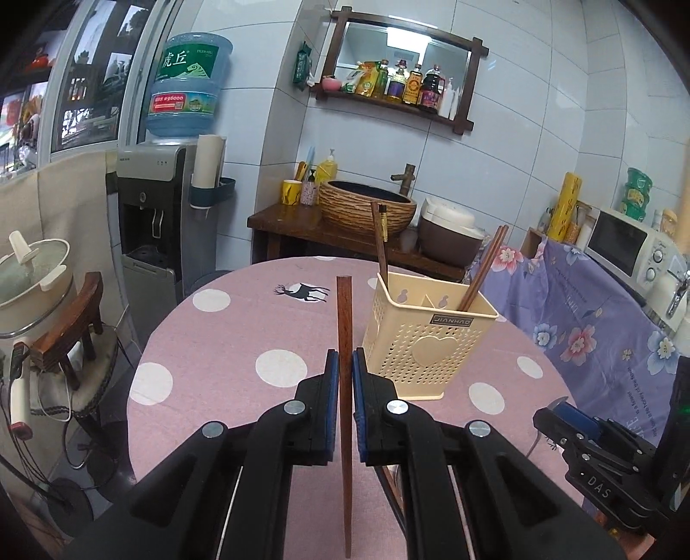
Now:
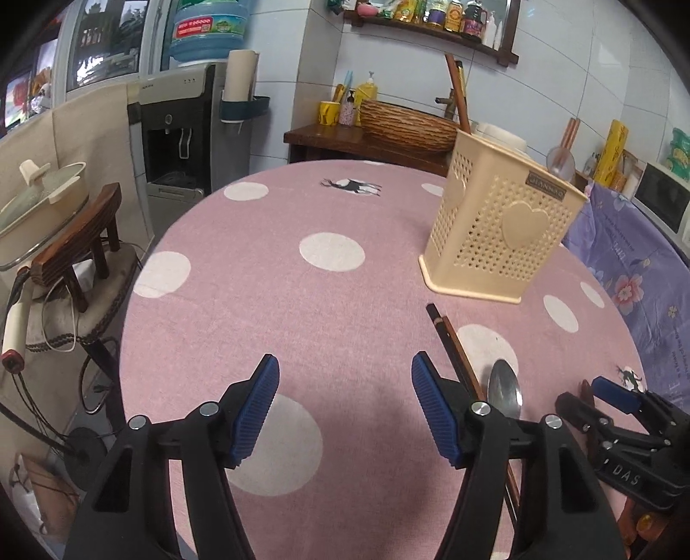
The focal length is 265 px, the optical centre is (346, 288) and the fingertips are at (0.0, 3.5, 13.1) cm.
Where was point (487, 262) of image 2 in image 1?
[404, 377]
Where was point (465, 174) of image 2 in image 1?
[380, 317]
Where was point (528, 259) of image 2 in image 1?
[442, 370]
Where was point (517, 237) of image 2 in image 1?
[428, 359]
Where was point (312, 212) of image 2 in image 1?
[266, 325]
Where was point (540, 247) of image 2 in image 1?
[452, 360]
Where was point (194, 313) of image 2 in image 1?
[180, 421]
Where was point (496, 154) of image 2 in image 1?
[400, 309]
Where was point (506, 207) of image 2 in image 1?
[414, 342]
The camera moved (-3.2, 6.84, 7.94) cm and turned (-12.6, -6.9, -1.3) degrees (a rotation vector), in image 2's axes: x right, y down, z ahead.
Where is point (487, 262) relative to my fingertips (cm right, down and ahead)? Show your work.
Match in image 1: (404, 377)
Lens distortion: too large to triangulate
Estimated depth: about 23.6 cm
Right of the camera: about 14.1 cm
Down from the camera: about -2.6 cm
From the fingertips = (right, down, depth) - fingertips = (14.1, -2.6, 23.6) - (0.0, 3.5, 13.1) = (14.1, -6.1, 10.5) cm
Is that point where the fingertips would close? no
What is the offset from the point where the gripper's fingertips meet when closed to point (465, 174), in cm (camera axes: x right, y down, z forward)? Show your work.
Match in image 1: (380, 317)
Lens distortion: too large to triangulate
Estimated depth: about 19.3 cm
Right of the camera: about 10.1 cm
Down from the camera: about -9.7 cm
From the fingertips = (right, down, depth) - fingertips = (10.1, -9.7, 19.3) - (0.0, 3.5, 13.1) = (10.1, -13.2, 6.2) cm
Is that point where the fingertips would close? no
